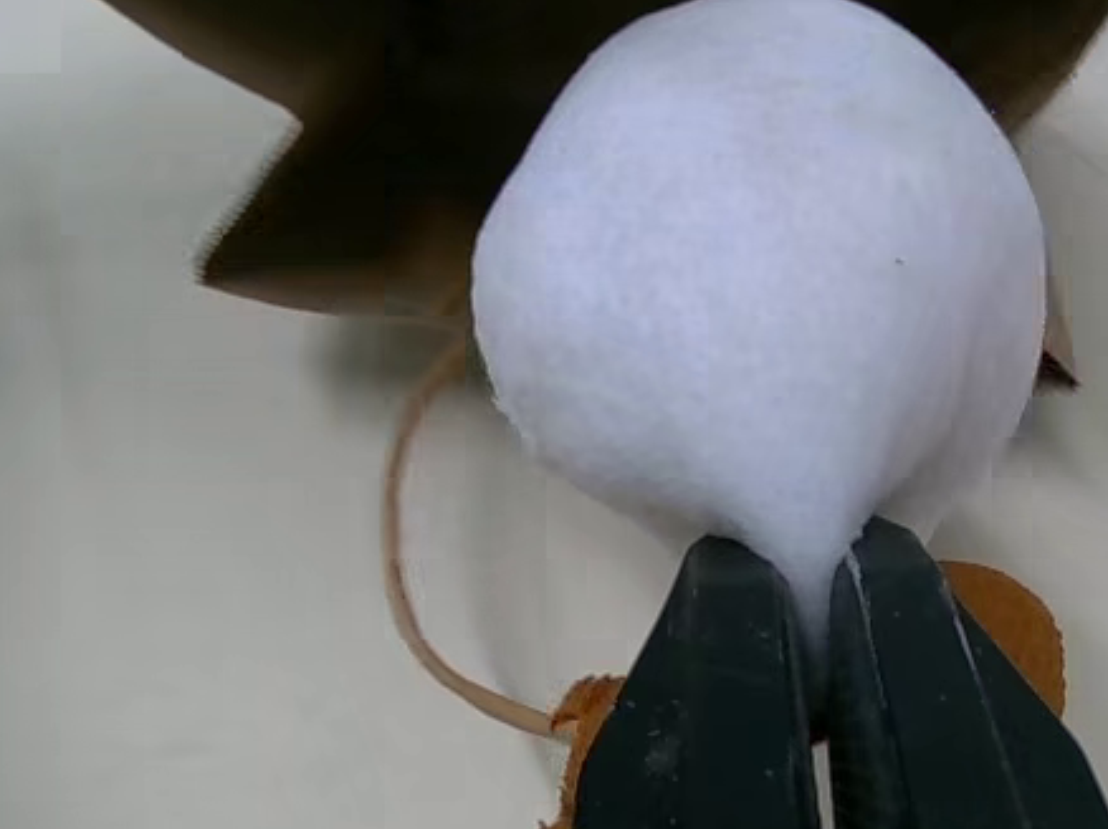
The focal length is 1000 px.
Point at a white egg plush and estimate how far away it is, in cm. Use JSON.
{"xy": [762, 259], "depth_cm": 8.8}
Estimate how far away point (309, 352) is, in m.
0.252
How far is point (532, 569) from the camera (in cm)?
21.9
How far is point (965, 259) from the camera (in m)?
0.096
